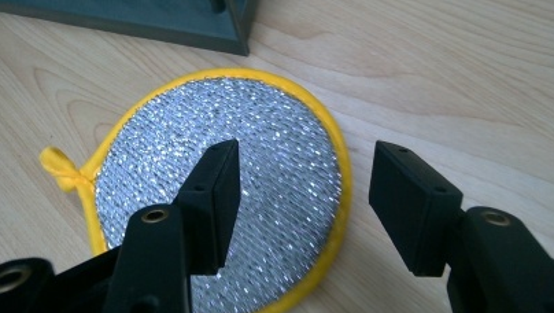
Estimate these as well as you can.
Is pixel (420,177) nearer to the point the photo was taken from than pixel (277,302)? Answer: yes
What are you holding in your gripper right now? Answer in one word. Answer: Nothing
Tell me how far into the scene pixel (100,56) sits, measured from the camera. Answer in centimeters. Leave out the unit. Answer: 20
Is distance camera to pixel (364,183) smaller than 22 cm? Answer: yes
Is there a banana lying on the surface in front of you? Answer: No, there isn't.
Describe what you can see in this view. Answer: A round, shiny silver pad with a yellow fabric edge and a small yellow loop lies on a light wood-grain surface. The two black fingers of the gripper are open in the foreground, and part of a dark green object shows at the top left.
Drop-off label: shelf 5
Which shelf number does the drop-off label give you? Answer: Shelf 5
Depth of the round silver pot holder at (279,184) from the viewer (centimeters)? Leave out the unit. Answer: 14
